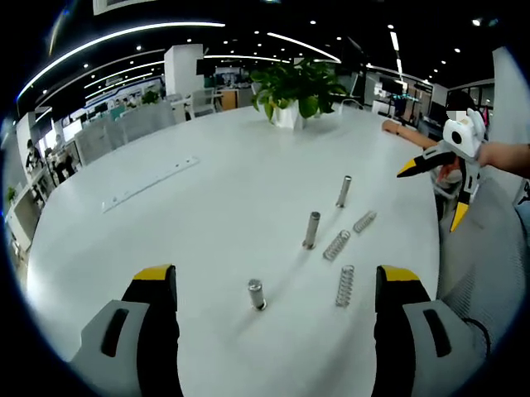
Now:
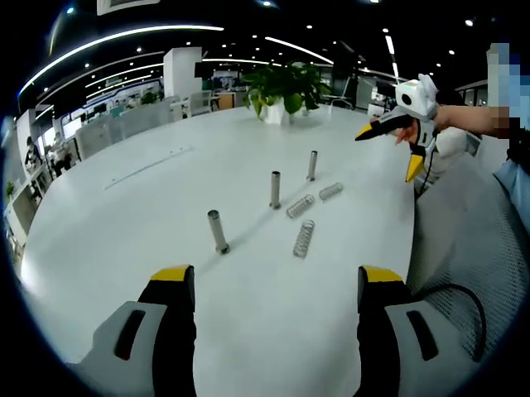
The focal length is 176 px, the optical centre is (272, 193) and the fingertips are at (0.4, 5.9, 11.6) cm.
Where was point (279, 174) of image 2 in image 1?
[318, 215]
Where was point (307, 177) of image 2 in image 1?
[337, 203]
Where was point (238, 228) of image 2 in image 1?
[271, 276]
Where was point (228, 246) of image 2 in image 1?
[265, 302]
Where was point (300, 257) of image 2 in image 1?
[342, 309]
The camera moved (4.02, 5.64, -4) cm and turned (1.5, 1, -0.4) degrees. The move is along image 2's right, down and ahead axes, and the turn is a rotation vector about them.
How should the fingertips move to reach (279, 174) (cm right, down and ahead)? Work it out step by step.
Same point in image 1: (318, 215)
Lens distortion: small
With the camera's turn undone = (318, 215) rotated by (-1.5, -1, 0.4) degrees = (315, 220)
Disparity in y = 220 - 174 = 46 px
Pixels from centre = 220 - 193 = 27 px
Depth = (focal length * move down - pixels from centre * move ahead) / disparity = (176 * 5.64 - 27 * (-4)) / 46 = (992.64 - (-108)) / 46 = 1100.64 / 46 = 23.9 cm
Right of the camera = (x - centre x) * depth / focal length = (279 - 272) * 23.9 / 176 = 1.0 cm
Down from the camera = (y - centre y) * depth / focal length = (174 - 193) * 23.9 / 176 = -2.6 cm
Offset = (right, down, depth) - fingertips = (1.0, -2.6, 23.9) - (0.4, 5.9, 11.6) = (0.6, -8.5, 12.3) cm
Between the fingers? no
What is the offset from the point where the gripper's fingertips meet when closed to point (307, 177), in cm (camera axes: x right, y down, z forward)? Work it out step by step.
Same point in image 1: (337, 203)
Lens distortion: small
With the camera's turn undone = (337, 203) rotated by (-1.5, -1, 0.4) degrees = (334, 208)
Disparity in y = 208 - 177 = 31 px
Pixels from centre = 208 - 193 = 15 px
Depth = (focal length * move down - pixels from centre * move ahead) / disparity = (176 * 5.64 - 15 * (-4)) / 31 = (992.64 - (-60)) / 31 = 1052.64 / 31 = 34.0 cm
Right of the camera: about 6.9 cm
Down from the camera: about -3.1 cm
Offset = (right, down, depth) - fingertips = (6.9, -3.1, 34.0) - (0.4, 5.9, 11.6) = (6.5, -9.0, 22.4) cm
Between the fingers? no
